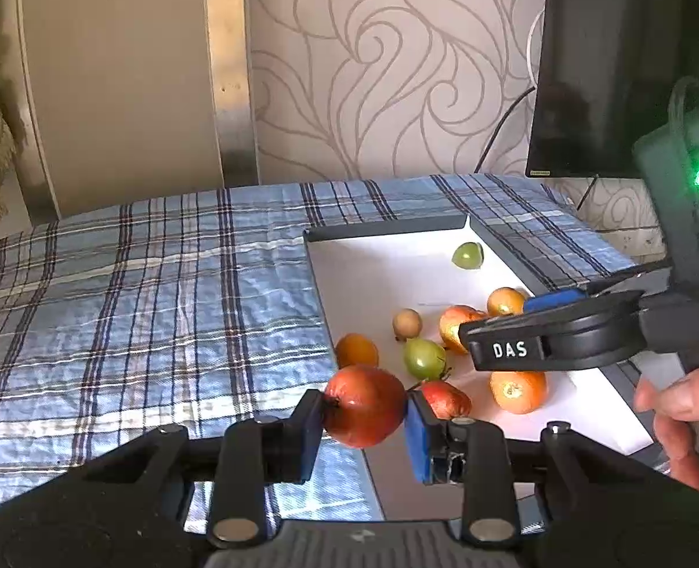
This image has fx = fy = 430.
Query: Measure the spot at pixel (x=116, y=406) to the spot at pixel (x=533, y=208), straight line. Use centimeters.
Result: 52.1 centimeters
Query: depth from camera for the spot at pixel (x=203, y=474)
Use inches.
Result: 3.4 inches
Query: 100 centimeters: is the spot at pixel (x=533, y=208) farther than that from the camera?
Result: No
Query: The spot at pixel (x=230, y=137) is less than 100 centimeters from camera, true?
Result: Yes
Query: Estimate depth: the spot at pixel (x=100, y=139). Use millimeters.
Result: 537 millimeters
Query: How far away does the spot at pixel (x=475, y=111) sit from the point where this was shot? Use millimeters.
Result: 696 millimeters
